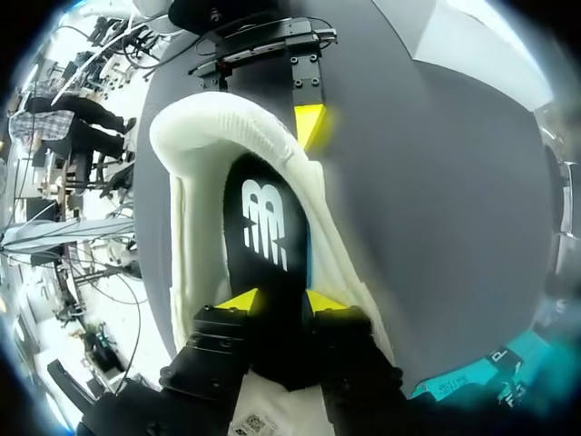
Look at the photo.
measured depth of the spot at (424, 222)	13.2cm.
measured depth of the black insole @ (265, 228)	12.0cm.
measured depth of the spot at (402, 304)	13.9cm.
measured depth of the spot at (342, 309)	8.5cm.
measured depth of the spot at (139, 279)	76.5cm.
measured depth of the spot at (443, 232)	12.7cm.
